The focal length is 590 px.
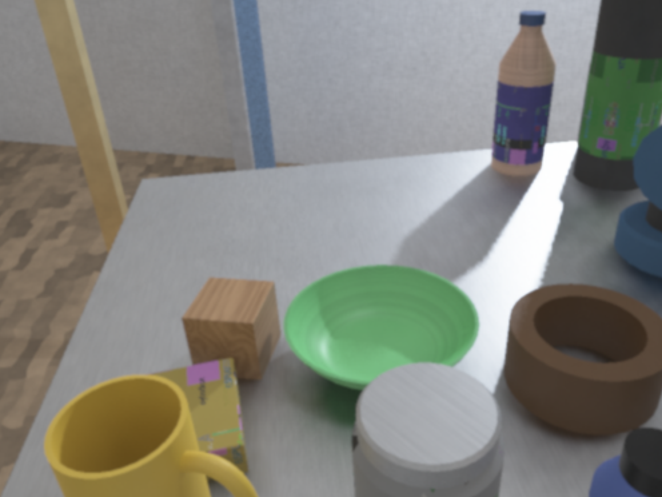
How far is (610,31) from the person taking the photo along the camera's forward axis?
63.0 centimetres

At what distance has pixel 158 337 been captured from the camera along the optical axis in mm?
510

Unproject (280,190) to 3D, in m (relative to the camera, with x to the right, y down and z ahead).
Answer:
(-0.063, -0.074, 0.756)

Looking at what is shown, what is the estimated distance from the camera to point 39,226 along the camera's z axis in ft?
8.656

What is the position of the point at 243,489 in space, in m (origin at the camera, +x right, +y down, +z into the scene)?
(-0.042, 0.116, 0.286)

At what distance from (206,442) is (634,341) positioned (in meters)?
0.308

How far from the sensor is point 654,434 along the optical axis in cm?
26.5

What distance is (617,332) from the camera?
0.438 meters

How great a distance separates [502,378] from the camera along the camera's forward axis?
1.443ft

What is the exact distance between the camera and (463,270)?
57.0cm

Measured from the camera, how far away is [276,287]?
1.851 feet

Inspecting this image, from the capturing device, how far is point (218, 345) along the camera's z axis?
1.463 ft

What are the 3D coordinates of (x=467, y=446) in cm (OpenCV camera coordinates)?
(5.9, 8.5, 25.1)

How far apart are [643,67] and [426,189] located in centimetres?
27.3
